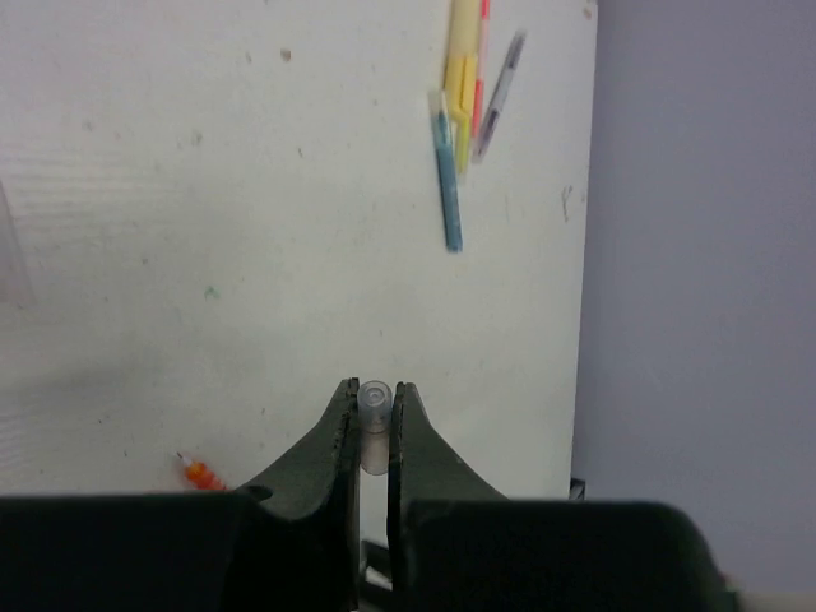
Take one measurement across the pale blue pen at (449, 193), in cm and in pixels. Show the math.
True size ≈ 11.9 cm
Opposite edges: (437, 90), (456, 251)
Size in pixels = √((456 − 437)² + (251 − 90)²) = 162 px
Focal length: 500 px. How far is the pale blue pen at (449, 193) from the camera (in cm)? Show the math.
Depth = focal length × true size / size in pixels = 500 × 11.9 / 162 = 36.7 cm
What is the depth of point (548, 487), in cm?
66.8
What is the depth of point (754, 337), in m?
0.637
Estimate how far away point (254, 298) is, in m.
0.247
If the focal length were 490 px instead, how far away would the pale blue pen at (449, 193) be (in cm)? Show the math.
Depth = focal length × true size / size in pixels = 490 × 11.9 / 162 = 36.0 cm
